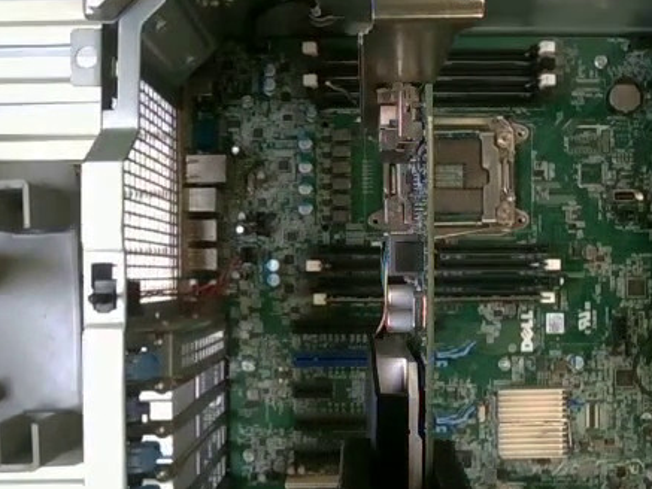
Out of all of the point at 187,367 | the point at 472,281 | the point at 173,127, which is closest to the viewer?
the point at 187,367

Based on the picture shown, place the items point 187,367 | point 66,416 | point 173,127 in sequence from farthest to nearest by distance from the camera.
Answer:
1. point 66,416
2. point 173,127
3. point 187,367

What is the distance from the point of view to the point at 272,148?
15.11 inches

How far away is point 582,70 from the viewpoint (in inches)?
14.72

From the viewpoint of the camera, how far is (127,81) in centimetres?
25.3

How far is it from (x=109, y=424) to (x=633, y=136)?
1.130ft

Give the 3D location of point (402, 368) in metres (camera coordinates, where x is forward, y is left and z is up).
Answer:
(0.152, -0.020, -0.033)

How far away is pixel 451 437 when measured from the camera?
0.361m

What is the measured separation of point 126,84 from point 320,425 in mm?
228

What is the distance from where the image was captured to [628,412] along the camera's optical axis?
0.362m

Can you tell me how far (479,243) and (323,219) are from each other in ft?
0.331

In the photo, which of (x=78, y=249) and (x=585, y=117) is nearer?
(x=585, y=117)

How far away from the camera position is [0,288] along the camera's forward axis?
0.406m

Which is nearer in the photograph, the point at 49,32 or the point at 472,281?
the point at 472,281

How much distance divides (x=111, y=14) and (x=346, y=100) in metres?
0.164

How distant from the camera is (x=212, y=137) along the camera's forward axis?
38.1 cm

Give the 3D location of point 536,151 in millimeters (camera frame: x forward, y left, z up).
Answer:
(373, -135, 59)

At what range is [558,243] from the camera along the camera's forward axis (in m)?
0.370

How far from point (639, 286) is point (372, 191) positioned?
18.2 cm

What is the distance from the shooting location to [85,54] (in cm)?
25.6

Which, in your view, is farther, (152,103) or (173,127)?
(173,127)

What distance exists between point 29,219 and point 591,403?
370mm

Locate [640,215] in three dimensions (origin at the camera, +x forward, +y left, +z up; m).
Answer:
(0.367, -0.202, 0.019)
